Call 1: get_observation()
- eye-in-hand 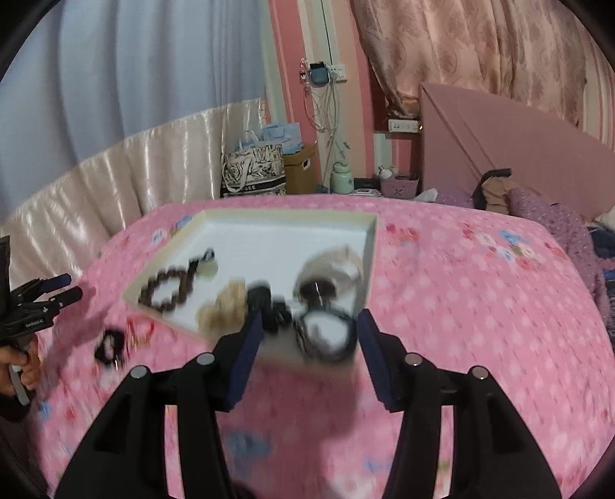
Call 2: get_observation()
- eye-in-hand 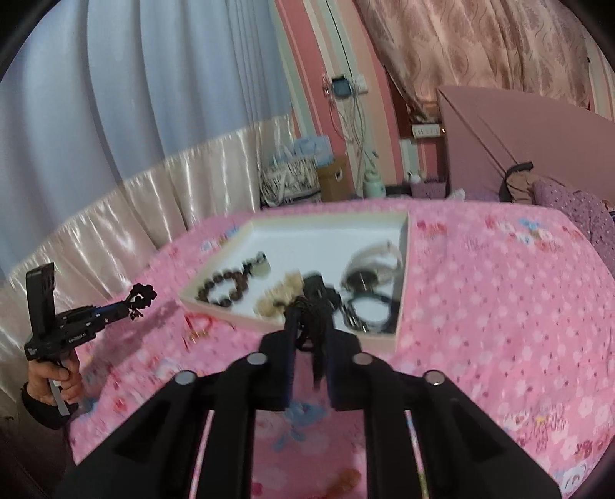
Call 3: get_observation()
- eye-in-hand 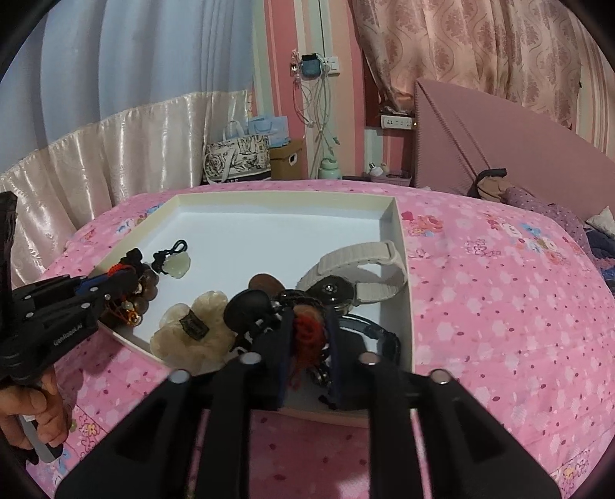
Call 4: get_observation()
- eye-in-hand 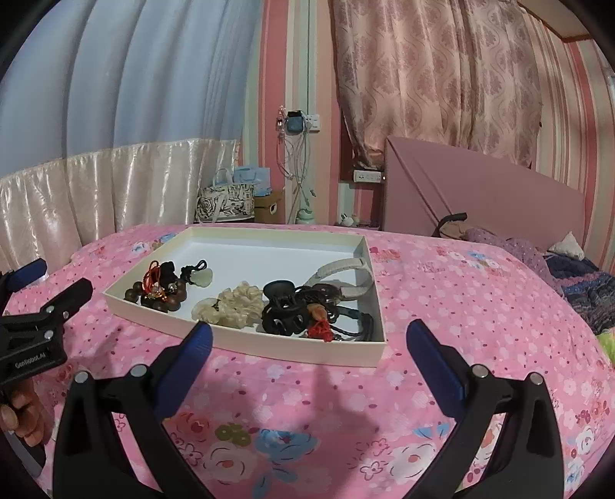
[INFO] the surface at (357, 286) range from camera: 308 mm
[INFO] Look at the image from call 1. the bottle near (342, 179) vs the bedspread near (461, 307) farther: the bottle
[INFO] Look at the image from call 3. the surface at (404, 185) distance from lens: 990 mm
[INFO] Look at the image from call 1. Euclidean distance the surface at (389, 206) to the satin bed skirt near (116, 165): 657 mm
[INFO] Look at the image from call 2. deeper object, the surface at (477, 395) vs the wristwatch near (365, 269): the wristwatch near (365, 269)
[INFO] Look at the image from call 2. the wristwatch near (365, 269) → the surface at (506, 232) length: 246 mm
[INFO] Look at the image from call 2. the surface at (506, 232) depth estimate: 276 mm
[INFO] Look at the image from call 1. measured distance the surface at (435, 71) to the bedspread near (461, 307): 1107 mm
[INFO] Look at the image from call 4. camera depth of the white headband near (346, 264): 257 mm
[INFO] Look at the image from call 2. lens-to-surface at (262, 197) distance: 946 mm
